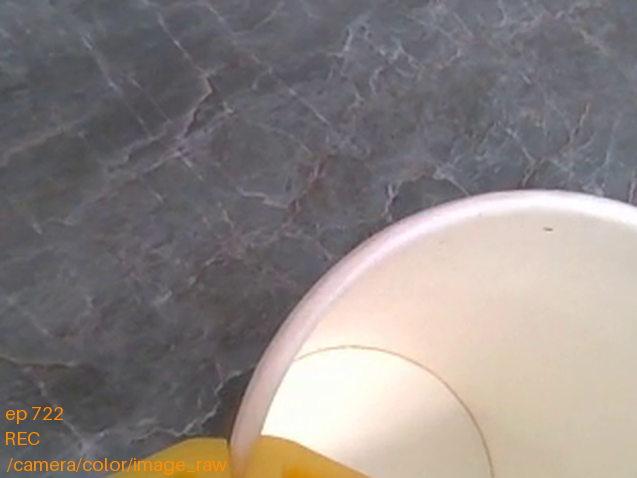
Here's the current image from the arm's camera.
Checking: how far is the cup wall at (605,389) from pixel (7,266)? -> 13.5 cm.
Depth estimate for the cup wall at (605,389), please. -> 13.9 cm.
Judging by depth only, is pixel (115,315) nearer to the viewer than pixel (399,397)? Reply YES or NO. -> NO.
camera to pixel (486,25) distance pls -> 24.4 cm.
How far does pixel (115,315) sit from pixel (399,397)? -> 7.5 cm.
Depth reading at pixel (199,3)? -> 21.9 cm.
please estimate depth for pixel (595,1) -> 25.6 cm.
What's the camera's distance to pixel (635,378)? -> 13.3 cm.
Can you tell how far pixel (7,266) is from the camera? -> 19.2 cm.
